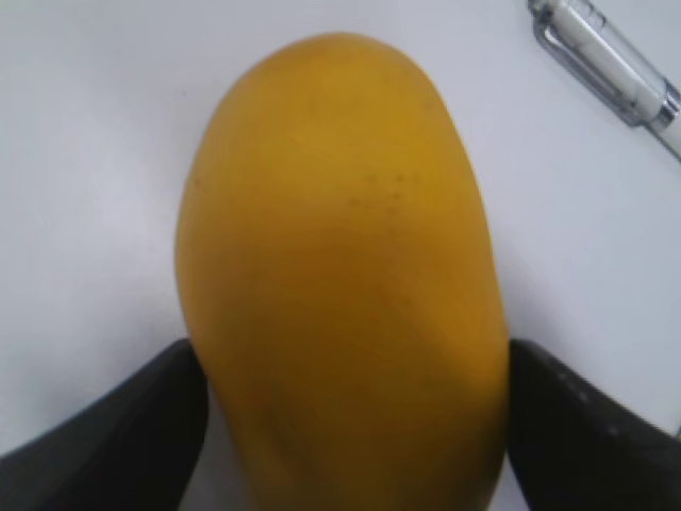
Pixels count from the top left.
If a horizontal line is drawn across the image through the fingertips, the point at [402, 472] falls below it.
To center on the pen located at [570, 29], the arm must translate right.
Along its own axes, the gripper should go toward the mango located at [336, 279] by 3 mm left and 37 mm up.
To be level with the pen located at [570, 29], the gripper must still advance 52 mm.
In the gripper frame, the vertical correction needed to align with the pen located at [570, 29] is 77 mm up.
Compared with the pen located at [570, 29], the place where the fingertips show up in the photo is lower.
